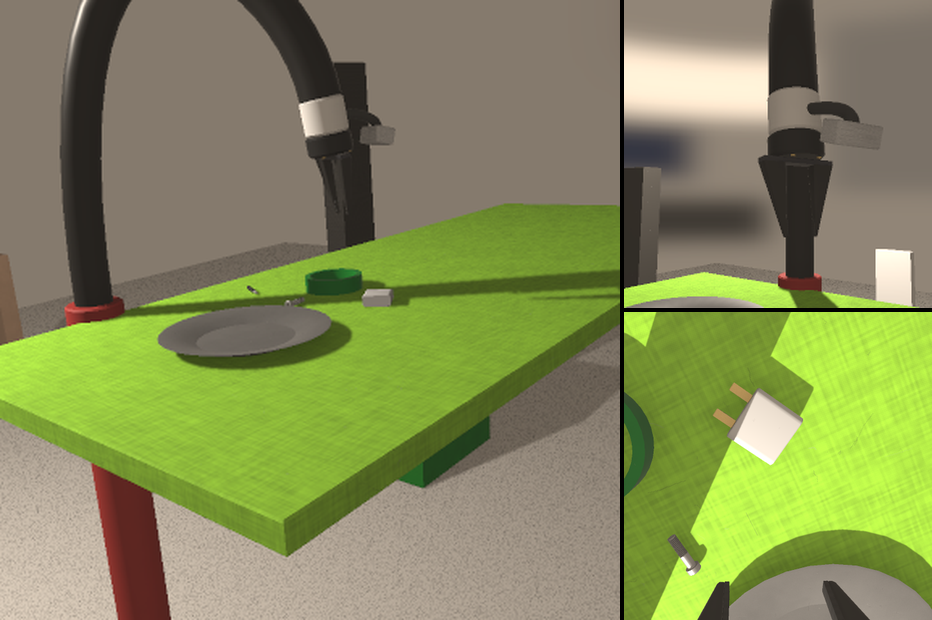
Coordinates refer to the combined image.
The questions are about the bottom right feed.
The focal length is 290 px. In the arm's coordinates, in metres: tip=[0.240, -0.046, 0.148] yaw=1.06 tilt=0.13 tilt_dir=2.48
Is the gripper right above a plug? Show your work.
Plug: pixel (761, 424)
Going straight down, the gripper lands at: (751, 479)
Offset right in the picture ≈ 0.005 m
Offset up in the picture ≈ 0.045 m
Picture right, in the arm's axes = (cos(yaw), sin(yaw)) = (cos(1.06), sin(1.06)) = (0.489, 0.872)
Picture up, in the arm's axes = (-sin(yaw), cos(yaw)) = (-0.872, 0.489)
Move = offset right × picture right + offset up × picture up = 0.005 × (0.489, 0.872) + 0.045 × (-0.872, 0.489) = (-0.037, 0.026) m
New position = tip + move = (0.240, -0.046) + (-0.037, 0.026) = (0.203, -0.020) m
Length of the move = √((-0.037)² + 0.026²) = 0.045 m
Lined up (within 0.02 m)? 0.045 ≥ 0.02, so no
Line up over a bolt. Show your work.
Bolt: pixel (684, 555)
Going straight down, the gripper lands at: (751, 479)
Offset right in the picture ≈ -0.057 m
Offset up in the picture ≈ -0.063 m
Picture right, in the arm's axes = (cos(yaw), sin(yaw)) = (cos(1.06), sin(1.06)) = (0.489, 0.872)
Picture up, in the arm's axes = (-sin(yaw), cos(yaw)) = (-0.872, 0.489)
Move = offset right × picture right + offset up × picture up = -0.057 × (0.489, 0.872) + (-0.063) × (-0.872, 0.489) = (0.027, -0.081) m
New position = tip + move = (0.240, -0.046) + (0.027, -0.081) = (0.267, -0.127) m
Length of the move = √(0.027² + (-0.081)²) = 0.085 m
Lined up before moving (within 0.02 m)? 0.085 ≥ 0.02, so no
